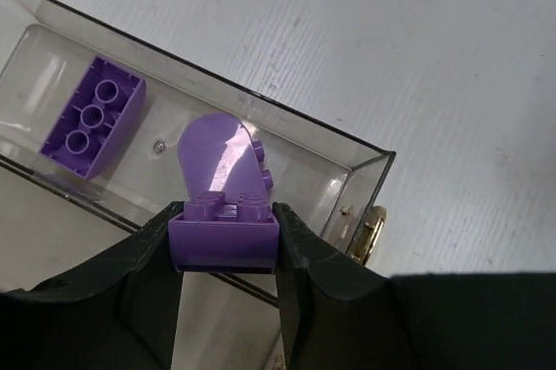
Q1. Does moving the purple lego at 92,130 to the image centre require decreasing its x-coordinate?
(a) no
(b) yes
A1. a

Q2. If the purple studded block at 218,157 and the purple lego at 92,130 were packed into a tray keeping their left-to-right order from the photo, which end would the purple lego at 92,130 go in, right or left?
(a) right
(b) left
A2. b

